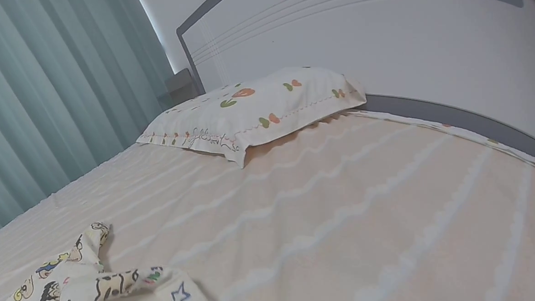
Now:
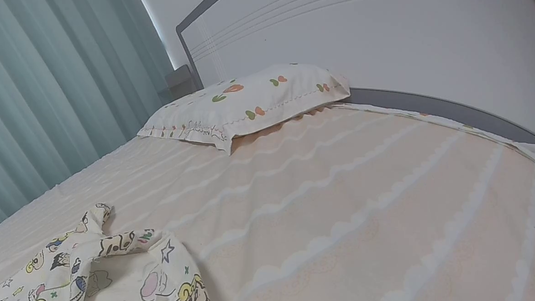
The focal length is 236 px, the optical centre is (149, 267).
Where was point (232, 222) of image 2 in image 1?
[257, 258]
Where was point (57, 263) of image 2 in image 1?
[47, 296]
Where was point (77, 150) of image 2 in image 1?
[74, 157]
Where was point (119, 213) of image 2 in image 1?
[119, 234]
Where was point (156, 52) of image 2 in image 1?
[156, 56]
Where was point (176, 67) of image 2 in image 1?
[176, 71]
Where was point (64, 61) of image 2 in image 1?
[61, 65]
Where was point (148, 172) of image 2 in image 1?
[150, 185]
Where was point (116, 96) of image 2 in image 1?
[114, 101]
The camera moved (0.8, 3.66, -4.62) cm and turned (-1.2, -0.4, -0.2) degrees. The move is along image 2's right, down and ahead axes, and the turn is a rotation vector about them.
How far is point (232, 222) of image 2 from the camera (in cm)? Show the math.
Match in image 1: (257, 258)
Lens distortion: too large to triangulate
Depth by eye ≈ 24.6 cm
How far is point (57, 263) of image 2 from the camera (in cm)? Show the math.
Match in image 1: (47, 296)
Lens distortion: small
Corrected for the turn = (47, 296) rotated by (1.2, 0.4, 0.2) degrees = (49, 291)
Shift in y = 291 - 263 = 28 px
Pixels from centre = 291 - 267 = 24 px
Depth = (focal length · move down - pixels from centre · move ahead) / shift = (236 · 3.66 - 24 · (-4.62)) / 28 = (863.76 - (-110.88)) / 28 = 974.64 / 28 = 34.8 cm
